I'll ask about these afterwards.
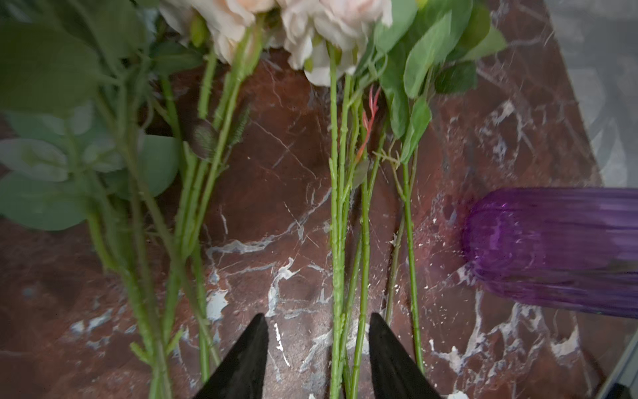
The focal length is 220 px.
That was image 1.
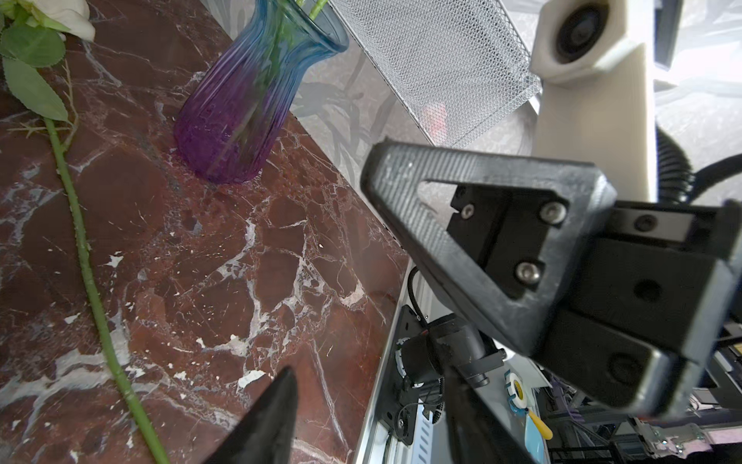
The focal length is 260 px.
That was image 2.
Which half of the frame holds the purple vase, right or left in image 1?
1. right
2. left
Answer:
1
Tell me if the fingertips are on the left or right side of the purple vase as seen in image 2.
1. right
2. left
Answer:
1
